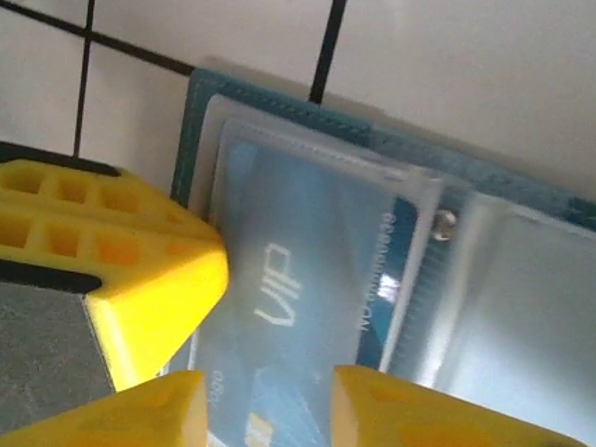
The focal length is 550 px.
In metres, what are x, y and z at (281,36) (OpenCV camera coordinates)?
(-0.004, -0.047, 0.137)

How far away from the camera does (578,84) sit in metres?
0.101

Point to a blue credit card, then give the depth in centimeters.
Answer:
(297, 300), 13.9 centimeters

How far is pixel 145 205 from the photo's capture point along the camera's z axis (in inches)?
5.47

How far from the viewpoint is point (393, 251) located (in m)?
0.121

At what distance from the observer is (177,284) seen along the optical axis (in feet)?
0.412

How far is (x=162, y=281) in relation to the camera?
0.121 metres

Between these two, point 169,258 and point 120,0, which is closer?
point 169,258

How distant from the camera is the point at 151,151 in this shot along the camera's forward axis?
0.175 m

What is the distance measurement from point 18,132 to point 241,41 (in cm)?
13.3

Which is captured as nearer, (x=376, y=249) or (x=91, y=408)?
(x=91, y=408)

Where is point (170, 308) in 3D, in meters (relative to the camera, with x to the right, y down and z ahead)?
(-0.029, 0.020, 0.126)

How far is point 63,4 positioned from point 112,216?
10.7cm

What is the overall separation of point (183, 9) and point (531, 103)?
0.100 metres

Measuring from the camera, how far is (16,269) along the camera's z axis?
106 mm

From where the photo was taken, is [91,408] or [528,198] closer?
[91,408]

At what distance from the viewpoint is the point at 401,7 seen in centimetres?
11.8

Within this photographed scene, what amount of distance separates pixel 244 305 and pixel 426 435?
0.083m
